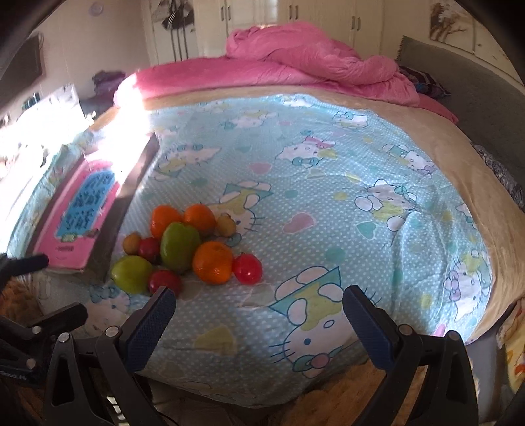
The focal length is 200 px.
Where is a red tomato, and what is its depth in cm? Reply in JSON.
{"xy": [246, 269], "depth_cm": 17.6}
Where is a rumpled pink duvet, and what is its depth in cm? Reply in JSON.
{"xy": [311, 66], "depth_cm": 49.0}
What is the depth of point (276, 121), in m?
0.390
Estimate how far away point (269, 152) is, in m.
0.315
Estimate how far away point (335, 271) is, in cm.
18.3
